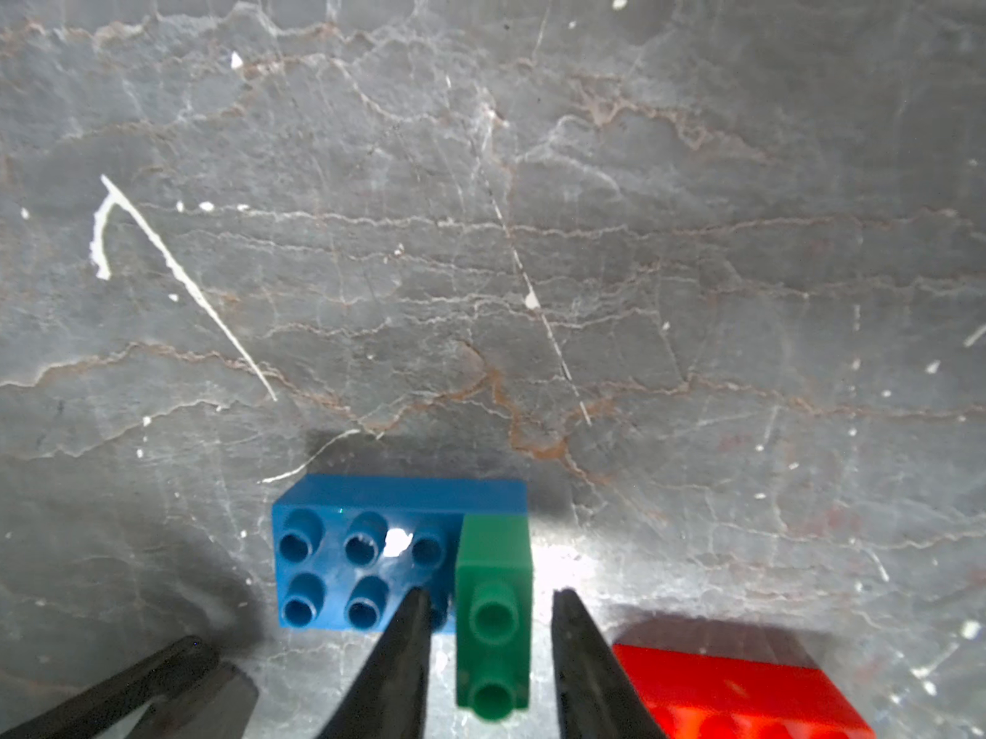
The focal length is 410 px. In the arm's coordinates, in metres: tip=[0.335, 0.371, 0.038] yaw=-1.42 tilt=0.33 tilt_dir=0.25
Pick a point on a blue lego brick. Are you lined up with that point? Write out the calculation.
Blue lego brick: pixel (343, 586)
Spot straight below the gripper: (500, 606)
Error right in the picture ~ -0.039 m
Error up in the picture ~ 0.001 m
Picture right, in the arm's axes = (cos(yaw), sin(yaw)) = (cos(-1.42), sin(-1.42)) = (0.150, -0.989)
Picture up, in the arm's axes = (-sin(yaw), cos(yaw)) = (0.989, 0.150)
Move = error right * picture right + error up * picture up = -0.039 * (0.150, -0.989) + 0.001 * (0.989, 0.150) = (-0.005, 0.039) m
New position = tip + move = (0.335, 0.371) + (-0.005, 0.039) = (0.330, 0.410) m
Distance to move = sqrt((-0.005)**2 + 0.039**2) = 0.039 m
Lined up (within 0.02 m)? 0.039 >= 0.02, so no
